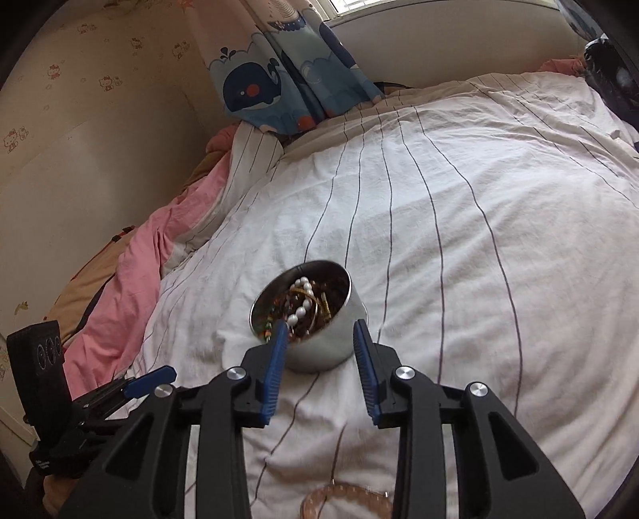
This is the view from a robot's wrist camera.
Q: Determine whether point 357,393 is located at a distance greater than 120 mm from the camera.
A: yes
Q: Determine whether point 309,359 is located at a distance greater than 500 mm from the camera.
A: no
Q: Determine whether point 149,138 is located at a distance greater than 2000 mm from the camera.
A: no
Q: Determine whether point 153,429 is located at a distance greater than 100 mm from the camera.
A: no
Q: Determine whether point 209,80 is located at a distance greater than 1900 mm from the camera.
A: no
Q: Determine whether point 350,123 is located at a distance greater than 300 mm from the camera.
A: yes
